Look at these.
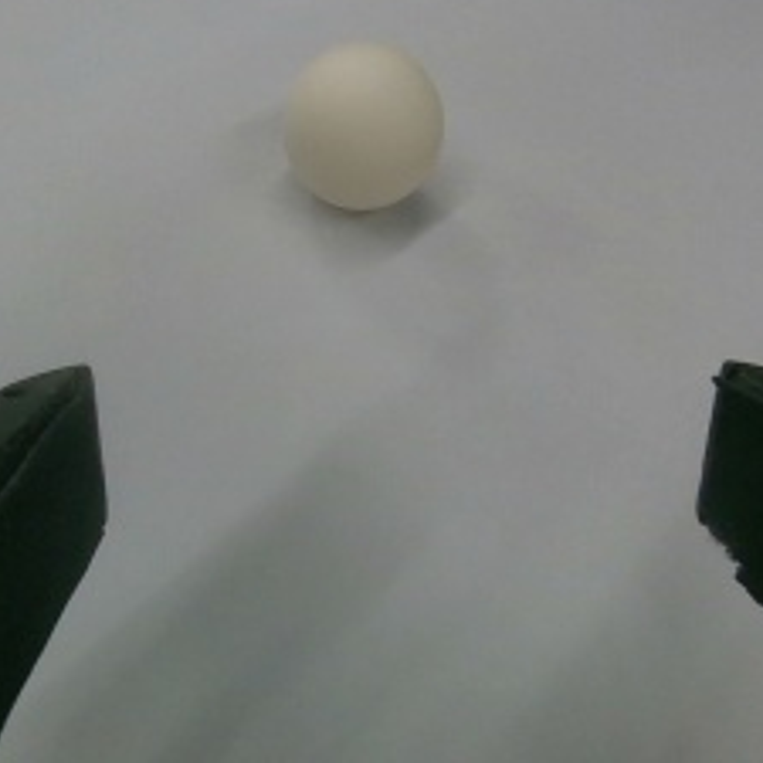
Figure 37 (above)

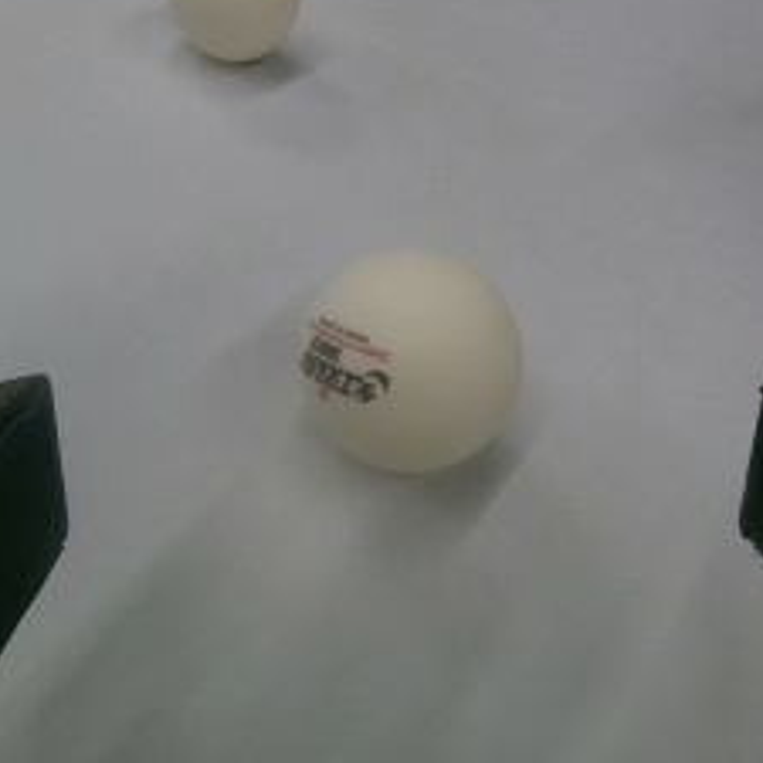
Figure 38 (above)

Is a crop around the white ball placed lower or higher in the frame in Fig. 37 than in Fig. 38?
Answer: higher
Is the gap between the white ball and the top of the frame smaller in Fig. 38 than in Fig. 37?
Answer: no
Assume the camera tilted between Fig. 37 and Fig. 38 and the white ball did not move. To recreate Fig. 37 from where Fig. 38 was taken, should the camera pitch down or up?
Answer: down
